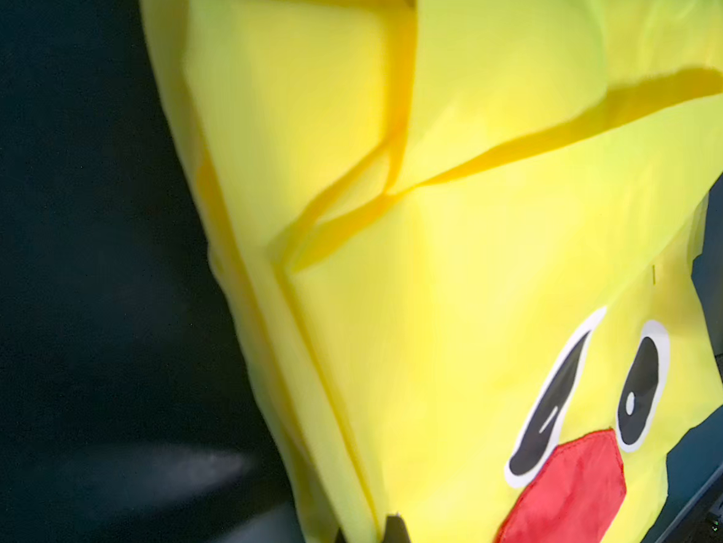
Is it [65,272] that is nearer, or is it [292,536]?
[65,272]

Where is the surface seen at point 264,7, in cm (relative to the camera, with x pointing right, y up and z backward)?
(-1.4, 3.6, -6.1)

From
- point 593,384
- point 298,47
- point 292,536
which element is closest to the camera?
point 298,47

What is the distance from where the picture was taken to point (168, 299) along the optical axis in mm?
85

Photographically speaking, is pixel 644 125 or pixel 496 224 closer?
pixel 496 224

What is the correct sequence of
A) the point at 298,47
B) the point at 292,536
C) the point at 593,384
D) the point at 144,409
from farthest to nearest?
the point at 593,384
the point at 292,536
the point at 144,409
the point at 298,47

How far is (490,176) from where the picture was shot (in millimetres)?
82

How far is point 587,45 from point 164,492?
0.137 meters

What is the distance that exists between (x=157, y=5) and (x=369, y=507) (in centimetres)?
8.8

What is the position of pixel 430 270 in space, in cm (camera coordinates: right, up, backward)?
(1.4, 0.0, -8.3)

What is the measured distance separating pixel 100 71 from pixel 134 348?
47 mm

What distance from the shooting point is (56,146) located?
70 millimetres

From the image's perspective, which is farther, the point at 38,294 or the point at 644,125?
the point at 644,125

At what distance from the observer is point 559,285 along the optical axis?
113 millimetres

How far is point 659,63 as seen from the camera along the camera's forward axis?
12.8 cm

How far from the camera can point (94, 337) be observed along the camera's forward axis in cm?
8.0

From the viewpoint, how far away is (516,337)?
4.26 inches

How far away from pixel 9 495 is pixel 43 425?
0.043ft

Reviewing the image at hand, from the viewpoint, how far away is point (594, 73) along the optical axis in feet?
0.326

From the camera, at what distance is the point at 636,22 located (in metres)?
0.116

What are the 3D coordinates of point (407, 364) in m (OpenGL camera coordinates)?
(0.010, -0.019, -0.090)
